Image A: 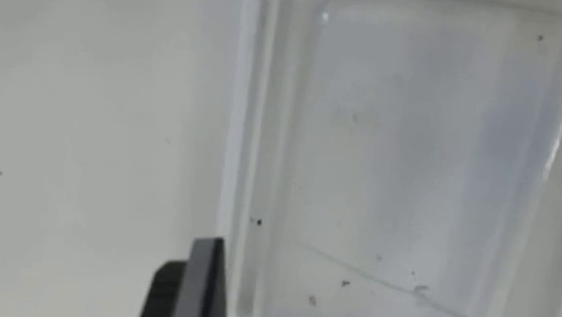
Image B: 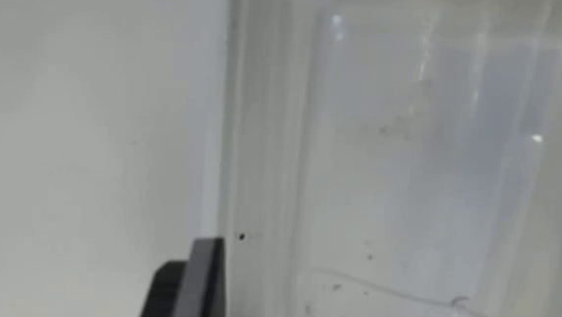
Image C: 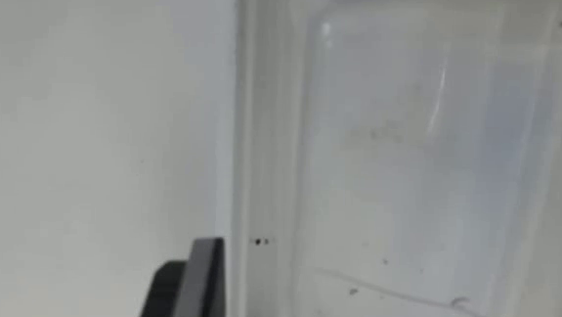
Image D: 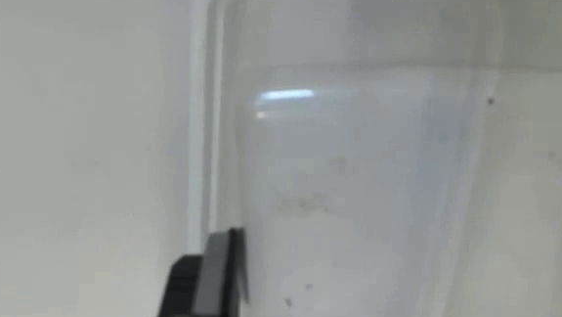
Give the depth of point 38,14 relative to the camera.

25.7 centimeters

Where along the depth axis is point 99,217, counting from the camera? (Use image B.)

24.9 centimeters

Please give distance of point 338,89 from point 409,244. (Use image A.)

6.3 centimeters

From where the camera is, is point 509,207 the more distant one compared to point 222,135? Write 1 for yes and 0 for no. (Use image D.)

0

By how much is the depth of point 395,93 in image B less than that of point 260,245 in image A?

3.4 centimeters

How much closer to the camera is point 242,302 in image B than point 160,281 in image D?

4.6 centimeters

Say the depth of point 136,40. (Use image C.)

22.5 centimeters

